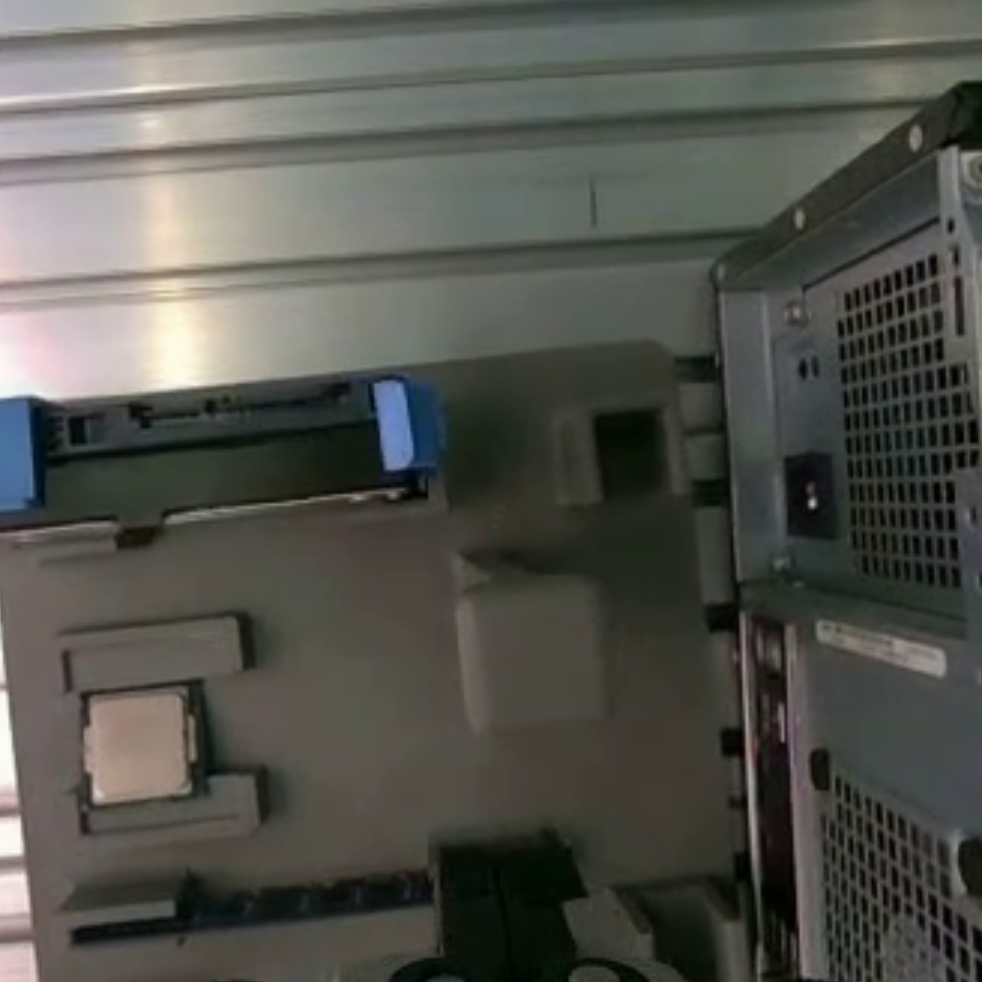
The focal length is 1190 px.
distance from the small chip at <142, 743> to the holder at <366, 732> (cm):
6.8
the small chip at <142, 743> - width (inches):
1.3
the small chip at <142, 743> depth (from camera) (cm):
35.6
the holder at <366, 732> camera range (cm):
36.8
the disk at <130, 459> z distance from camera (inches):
8.8
